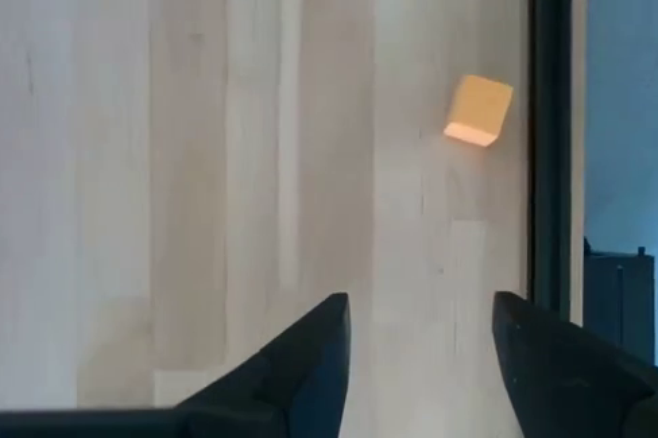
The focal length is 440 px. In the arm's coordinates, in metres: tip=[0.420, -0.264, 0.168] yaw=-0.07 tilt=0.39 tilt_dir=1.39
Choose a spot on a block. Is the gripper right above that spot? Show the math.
Block: at (480, 109)
Spot straight below the gripper: (380, 278)
Gap right in the image ≈ 0.056 m
Gap up in the image ≈ 0.099 m
Image right, in the arm's axes = (cos(yaw), sin(yaw)) = (cos(-0.07), sin(-0.07)) = (0.998, -0.070)
Image up, in the arm's axes = (-sin(yaw), cos(yaw)) = (0.070, 0.998)
Move = gap right · image right + gap up · image up = 0.056 · (0.998, -0.070) + 0.099 · (0.070, 0.998) = (0.063, 0.095) m
Target = tip + move = (0.420, -0.264) + (0.063, 0.095) = (0.483, -0.169) m
Length of the move = √(0.063² + 0.095²) = 0.114 m
Lined up (within 0.02 m)? 0.114 ≥ 0.02, so no
